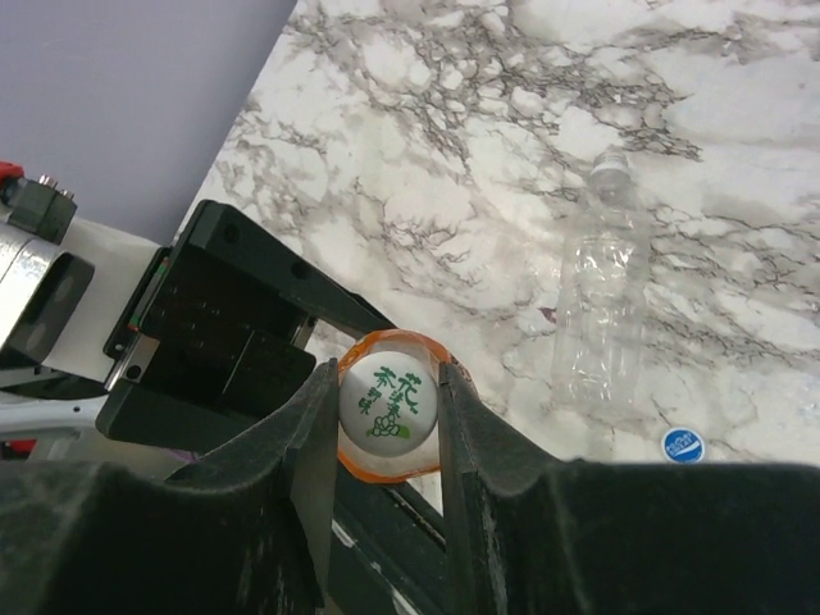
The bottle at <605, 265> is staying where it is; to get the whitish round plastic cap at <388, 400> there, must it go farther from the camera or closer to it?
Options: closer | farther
farther
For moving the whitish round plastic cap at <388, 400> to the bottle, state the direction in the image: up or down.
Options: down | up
up
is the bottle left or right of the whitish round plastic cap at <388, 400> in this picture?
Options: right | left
right
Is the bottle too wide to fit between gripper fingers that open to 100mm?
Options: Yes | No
No
